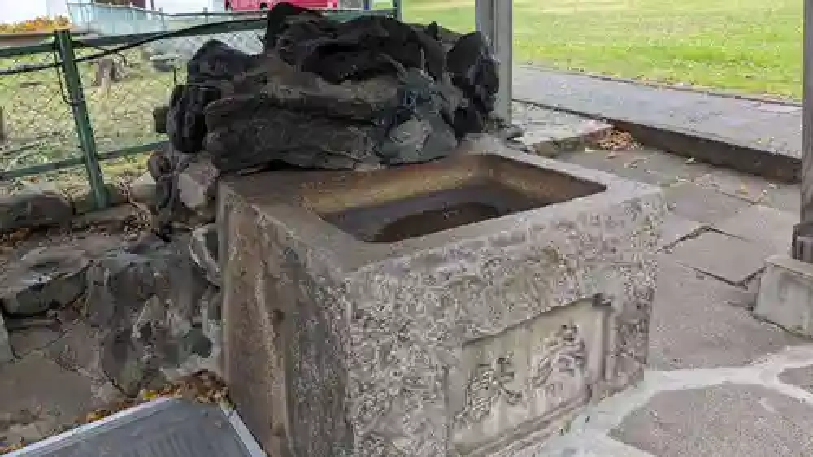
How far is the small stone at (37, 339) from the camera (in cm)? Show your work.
Edge pixels: (10, 342), (59, 333)
Real size ~ 21.3 cm
Size in the image = sqrt((59 - 10)**2 + (342 - 333)**2) = 50 px
Focal length ~ 700 px
Distance from the camera = focal length * real size / size in the image = 700 * 21.3 / 50 = 298.2 cm
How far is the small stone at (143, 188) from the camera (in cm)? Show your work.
Edge pixels: (147, 171), (147, 206)
Real size ~ 17.9 cm
Size in the image = 206 - 171 = 35 px
Distance from the camera = focal length * real size / size in the image = 700 * 17.9 / 35 = 358.0 cm
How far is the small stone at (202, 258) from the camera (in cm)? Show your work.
Edge pixels: (211, 223), (216, 286)
Real size ~ 20.9 cm
Size in the image = sqrt((216 - 211)**2 + (286 - 223)**2) = 63 px
Distance from the camera = focal length * real size / size in the image = 700 * 20.9 / 63 = 232.2 cm
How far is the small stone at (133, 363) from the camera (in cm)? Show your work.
Edge pixels: (128, 330), (128, 395)
Real size ~ 23.7 cm
Size in the image = 395 - 330 = 65 px
Distance from the camera = focal length * real size / size in the image = 700 * 23.7 / 65 = 255.2 cm
